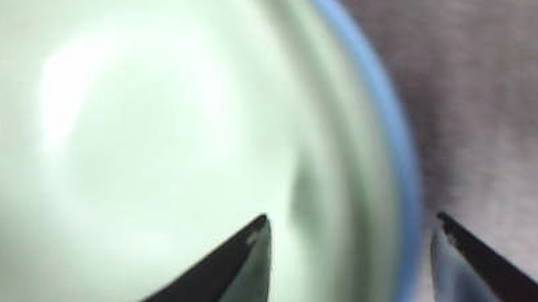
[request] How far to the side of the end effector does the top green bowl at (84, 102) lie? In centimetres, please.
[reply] 7.9 centimetres to the left
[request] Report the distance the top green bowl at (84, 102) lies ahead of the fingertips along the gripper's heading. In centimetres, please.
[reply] approximately 5.3 centimetres
